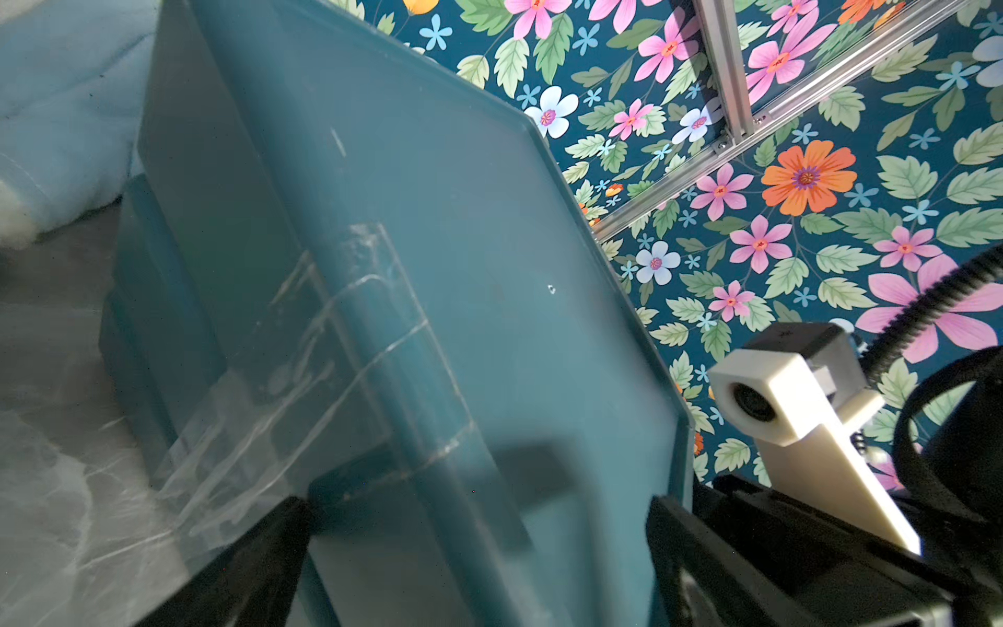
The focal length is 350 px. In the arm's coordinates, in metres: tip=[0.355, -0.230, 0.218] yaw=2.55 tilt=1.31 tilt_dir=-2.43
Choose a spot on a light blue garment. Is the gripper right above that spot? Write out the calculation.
Light blue garment: pixel (74, 48)
Going straight down, the gripper lands at: (485, 513)
Gap right in the image ≈ -0.192 m
Gap up in the image ≈ 0.193 m
Image right, in the arm's axes = (cos(yaw), sin(yaw)) = (cos(2.55), sin(2.55)) = (-0.830, 0.558)
Image up, in the arm's axes = (-sin(yaw), cos(yaw)) = (-0.558, -0.830)
Move = gap right · image right + gap up · image up = -0.192 · (-0.830, 0.558) + 0.193 · (-0.558, -0.830) = (0.052, -0.267) m
Target = tip + move = (0.355, -0.230) + (0.052, -0.267) = (0.407, -0.497) m
Distance to move = √(0.052² + (-0.267)²) = 0.272 m
Lined up (within 0.02 m)? 0.272 ≥ 0.02, so no
